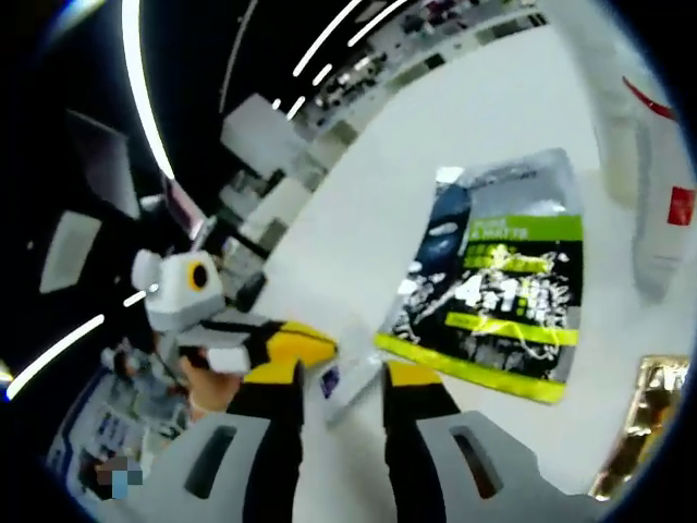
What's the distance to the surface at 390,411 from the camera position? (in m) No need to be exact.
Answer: It's roughly 0.07 meters from the lens.
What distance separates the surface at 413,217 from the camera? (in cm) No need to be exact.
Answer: Depth: 20 centimeters.
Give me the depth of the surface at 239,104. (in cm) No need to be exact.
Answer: About 338 centimeters.
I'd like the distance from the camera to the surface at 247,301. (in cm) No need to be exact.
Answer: 42 centimeters from the camera.
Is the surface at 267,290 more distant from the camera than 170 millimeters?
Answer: yes
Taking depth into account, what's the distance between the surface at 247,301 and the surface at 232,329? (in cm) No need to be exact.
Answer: 25 centimeters or so.
